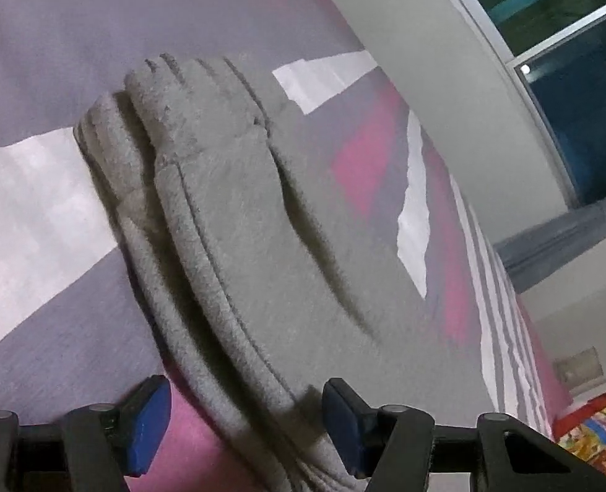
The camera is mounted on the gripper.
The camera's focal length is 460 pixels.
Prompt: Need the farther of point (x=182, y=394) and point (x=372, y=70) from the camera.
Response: Of point (x=182, y=394) and point (x=372, y=70), the more distant from the viewpoint is point (x=372, y=70).

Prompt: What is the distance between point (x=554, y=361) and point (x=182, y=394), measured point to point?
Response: The 3D distance between point (x=554, y=361) and point (x=182, y=394) comes to 2.025 m.

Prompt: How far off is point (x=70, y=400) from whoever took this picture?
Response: From where the picture was taken, point (x=70, y=400) is about 0.110 m away.

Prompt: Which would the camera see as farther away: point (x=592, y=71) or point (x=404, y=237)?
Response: Of point (x=592, y=71) and point (x=404, y=237), the one sitting further away is point (x=592, y=71).

